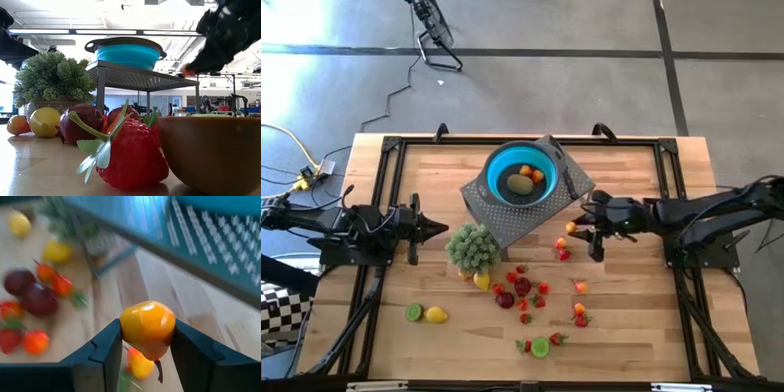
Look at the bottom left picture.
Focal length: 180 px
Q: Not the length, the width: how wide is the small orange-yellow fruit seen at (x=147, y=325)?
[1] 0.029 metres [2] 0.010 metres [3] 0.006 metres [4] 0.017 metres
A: [1] 0.029 metres
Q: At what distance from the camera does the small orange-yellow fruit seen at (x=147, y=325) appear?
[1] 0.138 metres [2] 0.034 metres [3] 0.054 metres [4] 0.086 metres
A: [4] 0.086 metres
